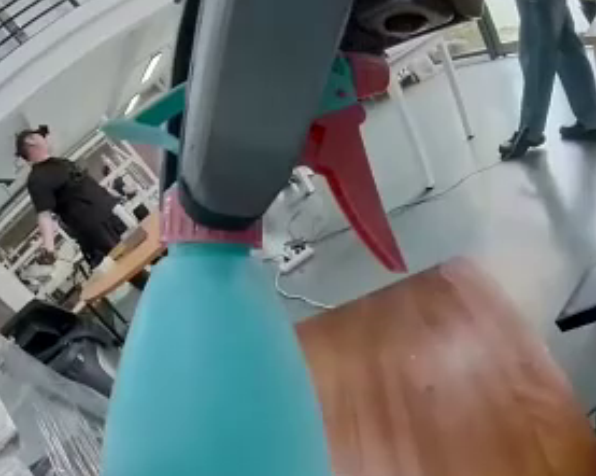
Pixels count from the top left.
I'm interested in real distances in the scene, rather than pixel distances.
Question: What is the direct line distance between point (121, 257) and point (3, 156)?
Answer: around 3.13 meters

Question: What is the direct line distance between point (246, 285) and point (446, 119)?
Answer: around 3.22 meters

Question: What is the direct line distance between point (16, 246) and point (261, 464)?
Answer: around 4.35 meters

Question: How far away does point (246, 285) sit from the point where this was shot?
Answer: around 0.08 meters

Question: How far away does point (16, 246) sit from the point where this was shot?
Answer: around 2.95 meters

